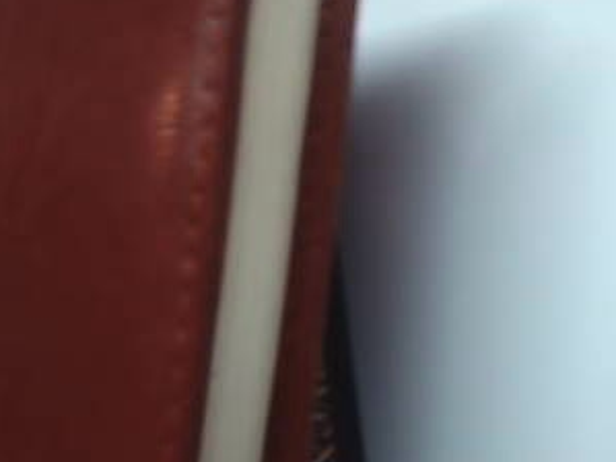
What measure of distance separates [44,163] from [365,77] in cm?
5.6

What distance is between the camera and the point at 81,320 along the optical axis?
122 mm

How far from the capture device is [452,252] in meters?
0.14

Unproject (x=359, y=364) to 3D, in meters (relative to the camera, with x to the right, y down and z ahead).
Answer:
(0.008, 0.022, 0.153)

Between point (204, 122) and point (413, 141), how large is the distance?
0.05 m

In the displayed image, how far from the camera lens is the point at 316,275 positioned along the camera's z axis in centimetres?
11.8

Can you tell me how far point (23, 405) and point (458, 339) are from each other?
2.42 inches

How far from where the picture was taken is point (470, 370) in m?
0.13

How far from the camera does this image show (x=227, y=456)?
4.29 inches

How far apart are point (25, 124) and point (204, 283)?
52 millimetres

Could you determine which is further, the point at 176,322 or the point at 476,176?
the point at 476,176

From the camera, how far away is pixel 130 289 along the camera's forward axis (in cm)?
11.4

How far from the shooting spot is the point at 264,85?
11.2 centimetres

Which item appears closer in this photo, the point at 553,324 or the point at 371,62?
the point at 553,324

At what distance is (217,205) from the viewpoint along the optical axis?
10.8cm

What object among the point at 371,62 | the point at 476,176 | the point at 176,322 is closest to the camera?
the point at 176,322

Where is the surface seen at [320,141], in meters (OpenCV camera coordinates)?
(0.002, -0.011, 0.117)

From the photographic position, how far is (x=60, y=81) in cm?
13.6

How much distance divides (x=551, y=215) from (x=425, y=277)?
0.082 feet

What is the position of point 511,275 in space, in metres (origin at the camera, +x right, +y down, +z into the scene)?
(0.029, 0.006, 0.131)

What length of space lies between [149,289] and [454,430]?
0.169 ft

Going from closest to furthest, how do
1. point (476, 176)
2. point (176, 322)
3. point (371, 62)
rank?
point (176, 322) < point (476, 176) < point (371, 62)

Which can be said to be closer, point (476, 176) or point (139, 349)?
point (139, 349)
